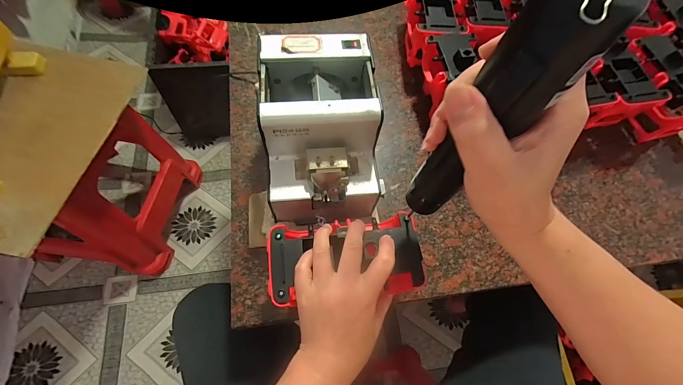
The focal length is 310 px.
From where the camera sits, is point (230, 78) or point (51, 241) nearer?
point (230, 78)

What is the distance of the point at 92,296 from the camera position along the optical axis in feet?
3.29

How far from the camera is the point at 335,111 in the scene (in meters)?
0.31

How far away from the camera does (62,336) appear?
952 millimetres

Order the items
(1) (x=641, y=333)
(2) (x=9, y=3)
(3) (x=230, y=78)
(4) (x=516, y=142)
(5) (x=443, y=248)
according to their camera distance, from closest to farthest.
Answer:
(4) (x=516, y=142), (1) (x=641, y=333), (5) (x=443, y=248), (3) (x=230, y=78), (2) (x=9, y=3)

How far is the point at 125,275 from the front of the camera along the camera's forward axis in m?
1.05

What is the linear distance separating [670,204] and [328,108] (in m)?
0.55

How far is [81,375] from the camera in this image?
2.968 feet

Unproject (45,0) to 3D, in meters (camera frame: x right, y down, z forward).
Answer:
(-1.229, -0.798, 1.297)

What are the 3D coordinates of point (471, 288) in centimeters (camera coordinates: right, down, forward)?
(16.6, 12.2, 39.8)

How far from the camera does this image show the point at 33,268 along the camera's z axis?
1.04m

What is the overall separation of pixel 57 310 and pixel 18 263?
0.643ft

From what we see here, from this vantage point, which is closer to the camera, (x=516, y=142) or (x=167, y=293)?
(x=516, y=142)

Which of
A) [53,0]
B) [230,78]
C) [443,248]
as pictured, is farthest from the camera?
[53,0]

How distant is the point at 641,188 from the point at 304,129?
526mm

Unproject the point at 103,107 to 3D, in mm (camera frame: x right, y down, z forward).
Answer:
(-467, -167, 613)

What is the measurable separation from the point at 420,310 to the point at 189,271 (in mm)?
785

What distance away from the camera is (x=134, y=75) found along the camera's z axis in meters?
0.67

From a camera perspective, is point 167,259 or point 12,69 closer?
point 12,69

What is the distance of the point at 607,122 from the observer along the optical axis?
512mm

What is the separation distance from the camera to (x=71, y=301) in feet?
3.25

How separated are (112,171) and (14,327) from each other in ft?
1.82

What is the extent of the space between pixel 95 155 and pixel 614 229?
893mm
